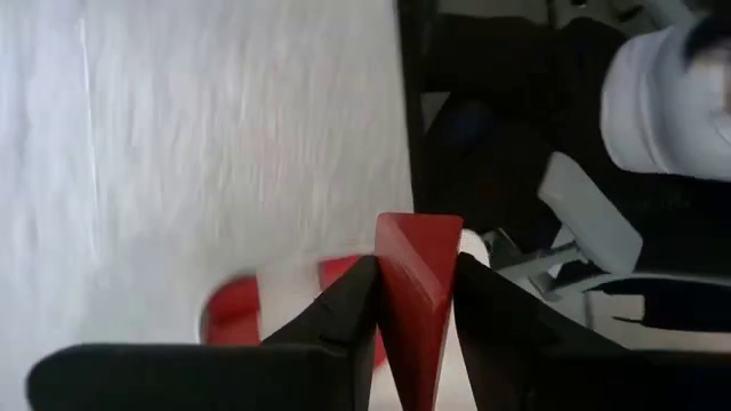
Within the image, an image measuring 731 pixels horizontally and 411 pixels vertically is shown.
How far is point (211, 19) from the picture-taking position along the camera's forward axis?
0.266 metres

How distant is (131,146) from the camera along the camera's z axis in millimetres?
234

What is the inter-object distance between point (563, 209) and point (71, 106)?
1.999ft

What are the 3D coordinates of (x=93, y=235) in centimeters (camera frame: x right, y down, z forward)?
(-16.5, 1.6, 21.9)

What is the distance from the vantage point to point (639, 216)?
2.179ft

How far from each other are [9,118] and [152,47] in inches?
3.53

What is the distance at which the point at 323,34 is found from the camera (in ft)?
1.023

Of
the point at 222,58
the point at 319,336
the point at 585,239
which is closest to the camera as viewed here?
the point at 319,336

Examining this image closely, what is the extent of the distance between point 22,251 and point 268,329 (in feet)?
0.486

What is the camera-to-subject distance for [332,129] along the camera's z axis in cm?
30.7

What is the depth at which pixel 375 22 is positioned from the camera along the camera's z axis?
0.341m

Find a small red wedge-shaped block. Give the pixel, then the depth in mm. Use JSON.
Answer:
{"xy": [417, 290], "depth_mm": 85}

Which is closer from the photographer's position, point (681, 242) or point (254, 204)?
point (254, 204)

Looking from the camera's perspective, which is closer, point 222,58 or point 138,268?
point 138,268

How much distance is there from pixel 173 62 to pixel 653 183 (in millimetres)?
786

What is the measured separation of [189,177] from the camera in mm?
249

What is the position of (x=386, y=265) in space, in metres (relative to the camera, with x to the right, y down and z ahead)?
(0.005, 0.015, 0.098)

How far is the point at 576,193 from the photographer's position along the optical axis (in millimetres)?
594
